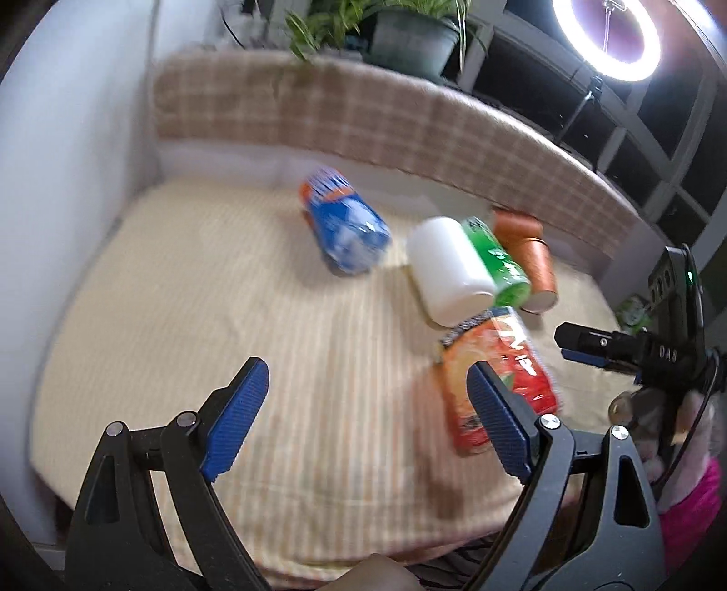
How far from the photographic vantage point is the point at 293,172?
0.38m

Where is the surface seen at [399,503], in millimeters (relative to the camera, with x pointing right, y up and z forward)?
(25, -157, 159)

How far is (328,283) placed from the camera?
281 mm

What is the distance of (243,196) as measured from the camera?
347 millimetres

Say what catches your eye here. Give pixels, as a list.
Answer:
- white wall (68, 159)
- potted plant (409, 37)
- ring light (609, 37)

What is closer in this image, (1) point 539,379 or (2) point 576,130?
(1) point 539,379

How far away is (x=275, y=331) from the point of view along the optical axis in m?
0.23

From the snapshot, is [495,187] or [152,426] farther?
[495,187]

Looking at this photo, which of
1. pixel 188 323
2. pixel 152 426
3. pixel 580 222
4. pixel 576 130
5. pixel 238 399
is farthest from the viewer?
pixel 576 130

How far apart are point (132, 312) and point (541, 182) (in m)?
0.57

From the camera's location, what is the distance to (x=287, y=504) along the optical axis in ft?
0.47

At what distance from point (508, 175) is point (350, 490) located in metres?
0.44

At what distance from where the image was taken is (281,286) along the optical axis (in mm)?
263

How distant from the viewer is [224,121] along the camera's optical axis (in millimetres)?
306

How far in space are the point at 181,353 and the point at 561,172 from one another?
55.6 cm

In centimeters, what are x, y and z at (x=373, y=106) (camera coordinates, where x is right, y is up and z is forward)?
(1.2, 23.4, 30.5)

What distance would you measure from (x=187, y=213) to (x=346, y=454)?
327 millimetres

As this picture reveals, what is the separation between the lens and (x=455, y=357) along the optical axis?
205mm
